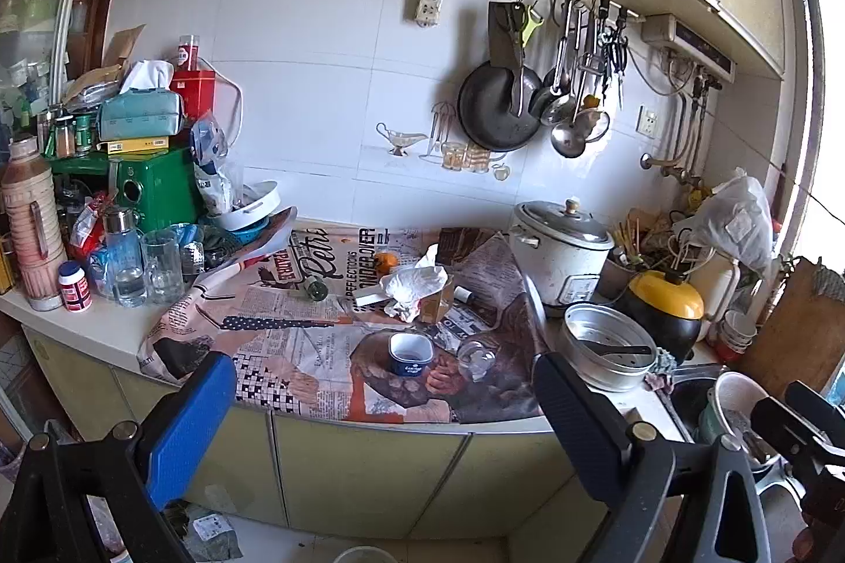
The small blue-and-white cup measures 7 centimeters across.
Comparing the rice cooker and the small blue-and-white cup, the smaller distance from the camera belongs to the small blue-and-white cup.
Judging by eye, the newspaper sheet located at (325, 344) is 59 centimeters from the camera.
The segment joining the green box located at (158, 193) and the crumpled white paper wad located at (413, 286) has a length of 57 centimeters.
